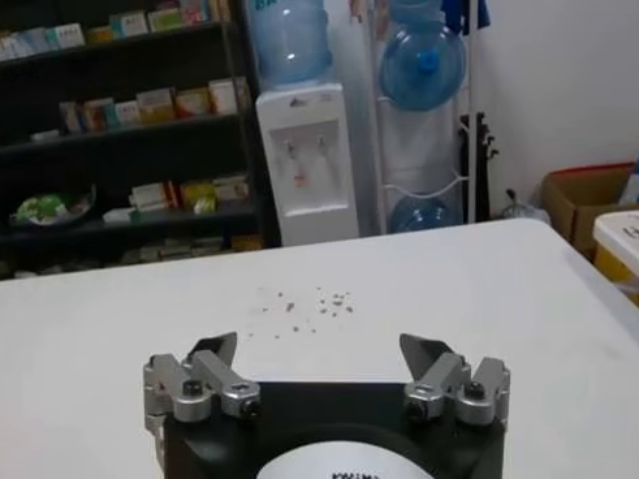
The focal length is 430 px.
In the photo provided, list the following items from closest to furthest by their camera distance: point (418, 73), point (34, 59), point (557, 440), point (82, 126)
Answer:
point (557, 440), point (418, 73), point (34, 59), point (82, 126)

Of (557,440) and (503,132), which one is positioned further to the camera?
(503,132)

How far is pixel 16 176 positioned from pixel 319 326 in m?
2.112

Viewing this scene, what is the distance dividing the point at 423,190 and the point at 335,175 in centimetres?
55.9

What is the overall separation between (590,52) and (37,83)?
2278 millimetres

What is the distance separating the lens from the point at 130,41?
151.0cm

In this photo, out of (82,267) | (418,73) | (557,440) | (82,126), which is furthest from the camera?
(82,267)

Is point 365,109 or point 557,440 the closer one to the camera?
point 557,440

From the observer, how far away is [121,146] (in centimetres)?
187.9

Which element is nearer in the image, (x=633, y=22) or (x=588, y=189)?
(x=633, y=22)

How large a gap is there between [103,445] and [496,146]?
1869 millimetres

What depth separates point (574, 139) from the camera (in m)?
1.844

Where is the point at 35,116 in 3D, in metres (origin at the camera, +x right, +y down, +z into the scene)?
(-1.278, -0.553, 1.843)

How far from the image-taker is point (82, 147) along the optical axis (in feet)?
6.165

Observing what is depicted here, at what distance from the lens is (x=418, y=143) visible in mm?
1863

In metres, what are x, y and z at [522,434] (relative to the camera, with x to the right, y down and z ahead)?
(0.147, 0.141, 0.314)

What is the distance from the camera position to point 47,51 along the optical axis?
1.539 m

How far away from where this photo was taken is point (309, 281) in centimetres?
53.4

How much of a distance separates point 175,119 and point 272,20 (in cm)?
59.4

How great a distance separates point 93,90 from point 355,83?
3.706 feet

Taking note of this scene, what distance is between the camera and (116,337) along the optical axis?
48.3 cm

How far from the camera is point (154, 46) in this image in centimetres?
170.9

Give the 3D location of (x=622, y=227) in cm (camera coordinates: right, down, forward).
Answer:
(31.9, -1.3, 46.3)
